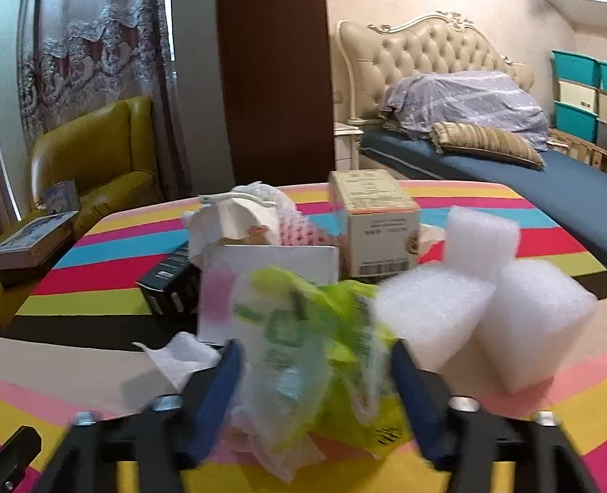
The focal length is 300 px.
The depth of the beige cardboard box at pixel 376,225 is 19.2 cm.
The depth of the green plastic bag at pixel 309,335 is 10.8 cm.
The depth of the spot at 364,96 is 177.9 cm.
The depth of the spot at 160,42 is 124.2 cm.
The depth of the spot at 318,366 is 9.5 cm.
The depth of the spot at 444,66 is 175.7 cm.
